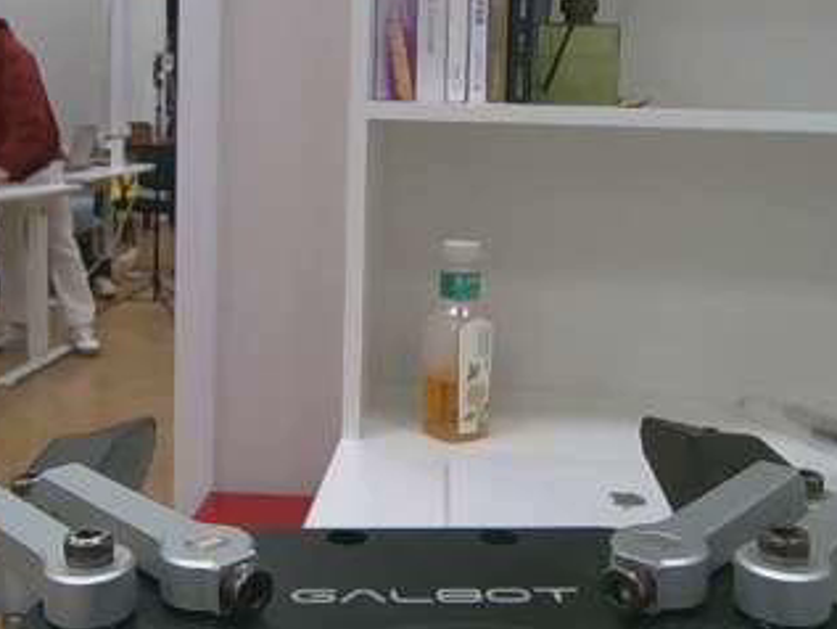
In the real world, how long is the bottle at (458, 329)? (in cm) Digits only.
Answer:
20.0
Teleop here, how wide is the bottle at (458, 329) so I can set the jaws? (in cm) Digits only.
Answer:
7.0
